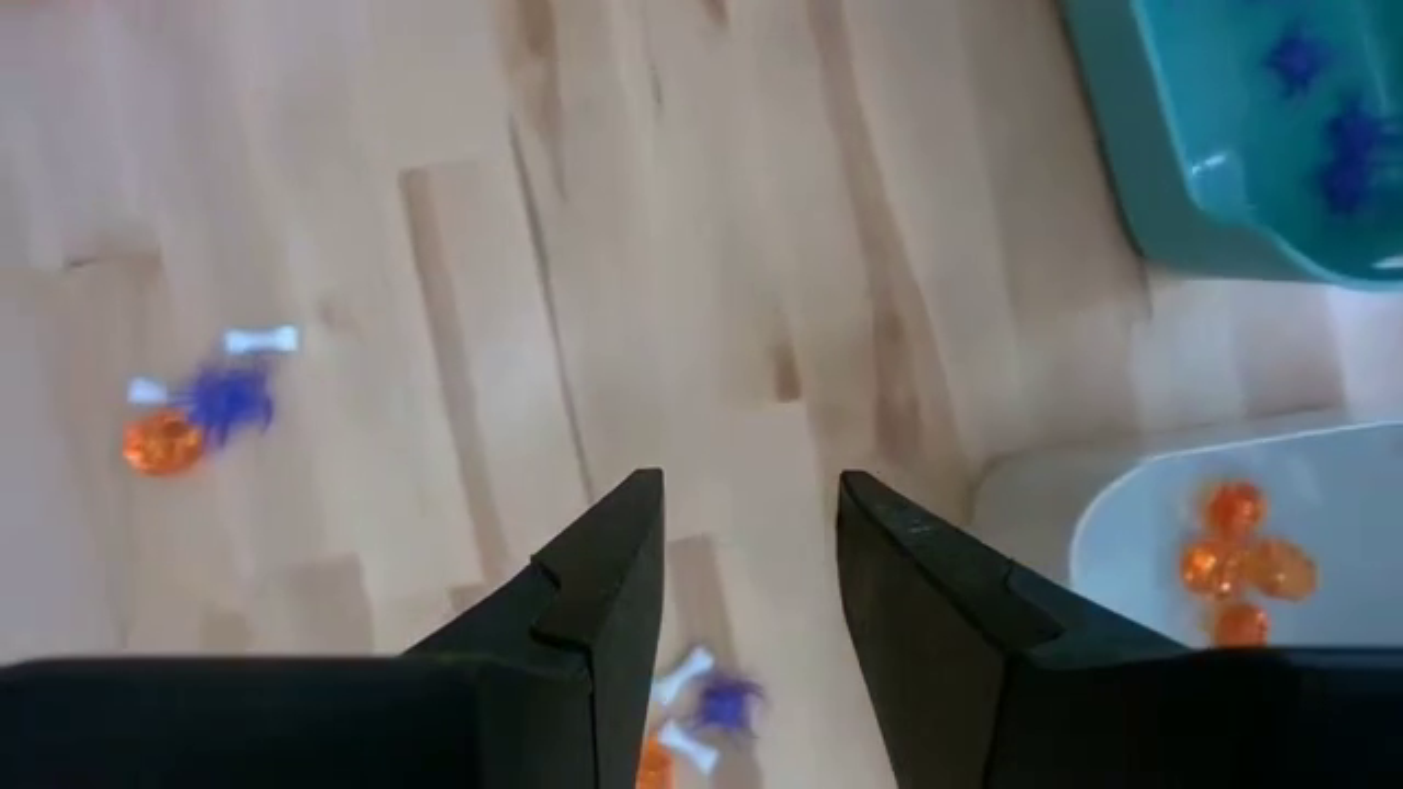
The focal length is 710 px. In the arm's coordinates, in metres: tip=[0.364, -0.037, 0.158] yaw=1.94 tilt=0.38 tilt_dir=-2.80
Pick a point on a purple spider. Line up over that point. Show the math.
Purple spider: at (728, 698)
Where the gripper would land: (718, 445)
Offset right in the picture ≈ 0.004 m
Offset up in the picture ≈ -0.097 m
Picture right, in the arm's axes = (cos(yaw), sin(yaw)) = (cos(1.94), sin(1.94)) = (-0.361, 0.933)
Picture up, in the arm's axes = (-sin(yaw), cos(yaw)) = (-0.933, -0.361)
Move = offset right × picture right + offset up × picture up = 0.004 × (-0.361, 0.933) + (-0.097) × (-0.933, -0.361) = (0.089, 0.039) m
Goal = tip + move = (0.364, -0.037) + (0.089, 0.039) = (0.453, 0.002) m
Distance to move = √(0.089² + 0.039²) = 0.097 m
Lined up to begin with (within 0.02 m)? 0.097 ≥ 0.02, so no
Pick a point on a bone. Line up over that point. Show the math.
Bone: at (698, 665)
Where the gripper would land: (718, 445)
Offset right in the picture ≈ -0.008 m
Offset up in the picture ≈ -0.084 m
Picture right, in the arm's axes = (cos(yaw), sin(yaw)) = (cos(1.94), sin(1.94)) = (-0.361, 0.933)
Picture up, in the arm's axes = (-sin(yaw), cos(yaw)) = (-0.933, -0.361)
Move = offset right × picture right + offset up × picture up = -0.008 × (-0.361, 0.933) + (-0.084) × (-0.933, -0.361) = (0.081, 0.023) m
Goal = tip + move = (0.364, -0.037) + (0.081, 0.023) = (0.445, -0.014) m
Distance to move = √(0.081² + 0.023²) = 0.084 m
Lined up to begin with (within 0.02 m)? 0.084 ≥ 0.02, so no
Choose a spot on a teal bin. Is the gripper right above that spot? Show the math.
Teal bin: at (1230, 161)
Where the gripper would land: (718, 445)
Offset right in the picture ≈ 0.200 m
Offset up in the picture ≈ 0.110 m
Picture right, in the arm's axes = (cos(yaw), sin(yaw)) = (cos(1.94), sin(1.94)) = (-0.361, 0.933)
Picture up, in the arm's axes = (-sin(yaw), cos(yaw)) = (-0.933, -0.361)
Move = offset right × picture right + offset up × picture up = 0.200 × (-0.361, 0.933) + 0.110 × (-0.933, -0.361) = (-0.175, 0.147) m
Goal = tip + move = (0.364, -0.037) + (-0.175, 0.147) = (0.189, 0.110) m
Distance to move = √((-0.175)² + 0.147²) = 0.229 m
Lined up (within 0.02 m)? 0.229 ≥ 0.02, so no
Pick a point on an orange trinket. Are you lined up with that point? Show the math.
Orange trinket: at (163, 441)
Where the gripper would land: (718, 445)
Offset right in the picture ≈ -0.197 m
Offset up in the picture ≈ 0.002 m
Picture right, in the arm's axes = (cos(yaw), sin(yaw)) = (cos(1.94), sin(1.94)) = (-0.361, 0.933)
Picture up, in the arm's axes = (-sin(yaw), cos(yaw)) = (-0.933, -0.361)
Move = offset right × picture right + offset up × picture up = -0.197 × (-0.361, 0.933) + 0.002 × (-0.933, -0.361) = (0.069, -0.185) m
Goal = tip + move = (0.364, -0.037) + (0.069, -0.185) = (0.433, -0.222) m
Distance to move = √(0.069² + (-0.185)²) = 0.197 m
Lined up (within 0.02 m)? 0.197 ≥ 0.02, so no
